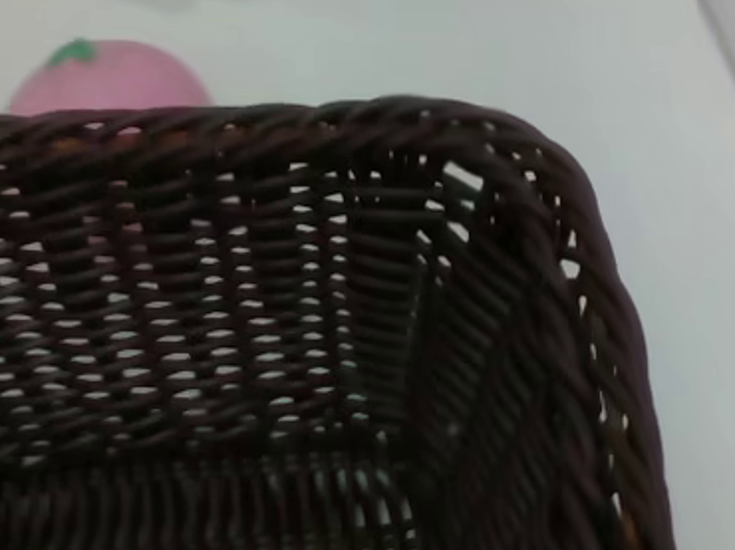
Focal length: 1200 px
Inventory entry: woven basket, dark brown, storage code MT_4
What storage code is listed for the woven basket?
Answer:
MT_4
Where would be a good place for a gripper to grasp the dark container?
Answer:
By its thick braided rim
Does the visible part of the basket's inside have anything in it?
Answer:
No, it looks empty
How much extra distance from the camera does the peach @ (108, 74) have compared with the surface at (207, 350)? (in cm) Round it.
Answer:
about 12 cm
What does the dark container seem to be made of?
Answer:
Woven wicker or plastic rattan
